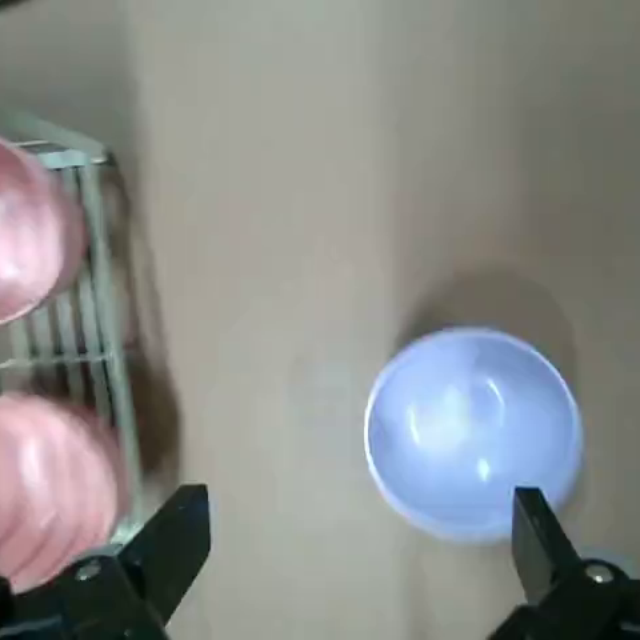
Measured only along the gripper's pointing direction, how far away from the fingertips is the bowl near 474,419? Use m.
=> 0.191 m
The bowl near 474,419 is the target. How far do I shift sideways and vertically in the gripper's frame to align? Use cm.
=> Right by 6.0 cm / down by 3.6 cm
